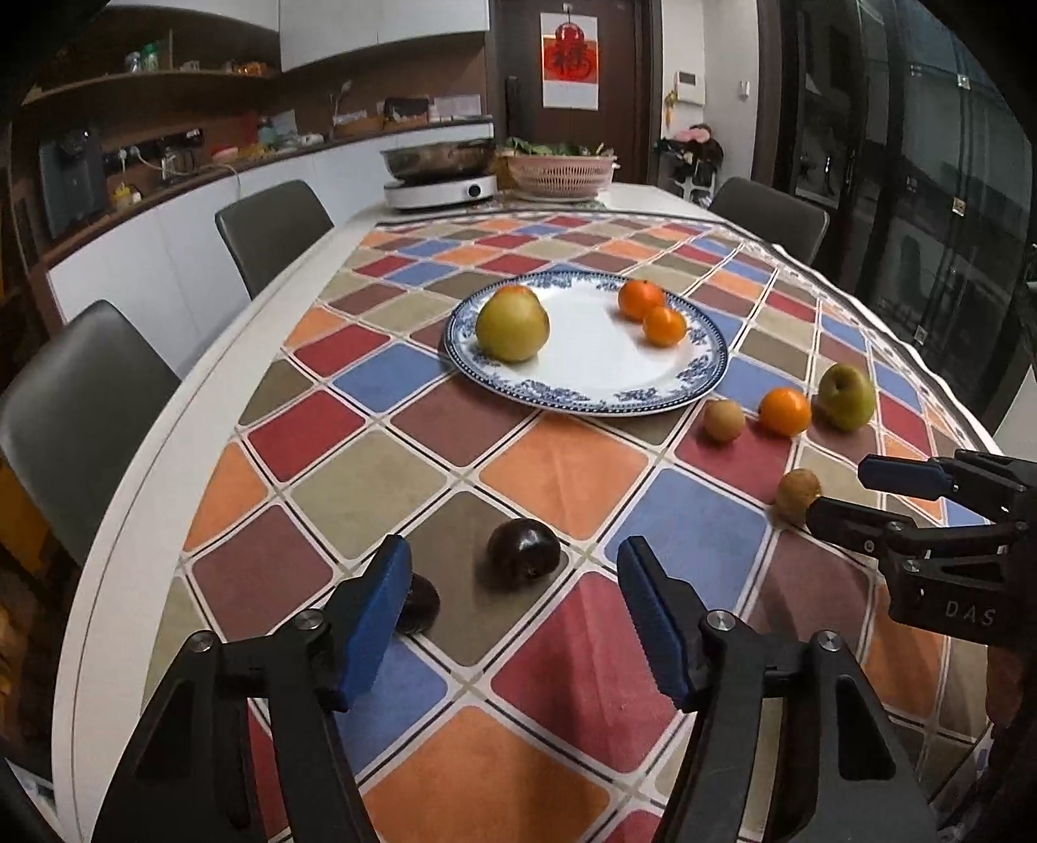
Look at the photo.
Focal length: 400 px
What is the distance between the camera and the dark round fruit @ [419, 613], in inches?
5.5 inches.
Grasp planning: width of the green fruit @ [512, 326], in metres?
0.049 metres.
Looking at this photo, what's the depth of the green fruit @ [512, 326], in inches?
9.8 inches.
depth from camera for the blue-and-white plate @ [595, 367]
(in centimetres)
27.1 centimetres.
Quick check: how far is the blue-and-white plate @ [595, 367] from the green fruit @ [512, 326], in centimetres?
6.6 centimetres.
